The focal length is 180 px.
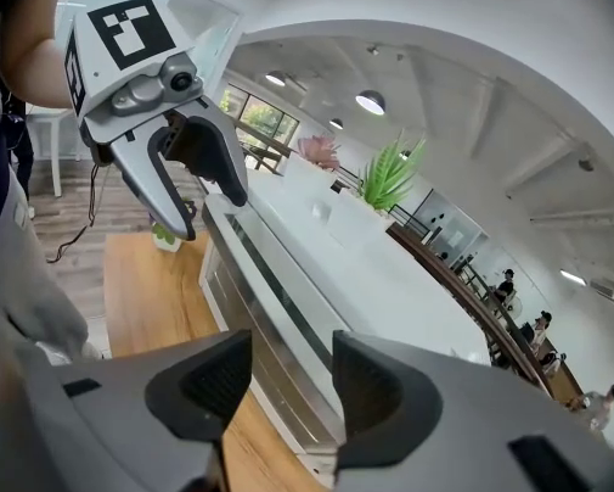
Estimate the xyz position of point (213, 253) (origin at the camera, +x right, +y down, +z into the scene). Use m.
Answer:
(-0.155, 0.014, 0.282)

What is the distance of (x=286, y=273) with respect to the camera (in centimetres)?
16.3

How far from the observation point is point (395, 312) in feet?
0.480

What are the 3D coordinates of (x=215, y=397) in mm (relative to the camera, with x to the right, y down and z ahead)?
(-37, 65, 60)

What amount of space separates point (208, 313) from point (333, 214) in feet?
1.000

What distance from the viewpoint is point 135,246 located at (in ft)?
1.045

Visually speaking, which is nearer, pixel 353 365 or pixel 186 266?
pixel 353 365

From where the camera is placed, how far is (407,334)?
0.435 feet

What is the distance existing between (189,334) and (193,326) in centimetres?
1.7

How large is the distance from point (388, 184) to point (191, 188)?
246.5 cm

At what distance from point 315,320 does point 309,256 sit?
0.053 m

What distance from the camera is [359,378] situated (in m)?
0.065

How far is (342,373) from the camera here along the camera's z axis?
0.078 m

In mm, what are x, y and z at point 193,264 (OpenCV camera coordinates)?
(-263, 45, 383)

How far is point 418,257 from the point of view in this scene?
84.9cm

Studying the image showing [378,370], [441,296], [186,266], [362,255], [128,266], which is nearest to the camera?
[378,370]

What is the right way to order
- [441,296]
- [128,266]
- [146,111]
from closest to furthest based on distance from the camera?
1. [146,111]
2. [441,296]
3. [128,266]

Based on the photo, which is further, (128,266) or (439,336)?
(128,266)

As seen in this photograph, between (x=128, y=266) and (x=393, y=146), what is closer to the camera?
(x=393, y=146)

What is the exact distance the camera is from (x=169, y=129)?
0.358ft

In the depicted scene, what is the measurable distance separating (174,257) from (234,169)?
0.333 metres

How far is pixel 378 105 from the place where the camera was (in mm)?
2261

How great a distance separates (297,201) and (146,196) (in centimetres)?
15.9
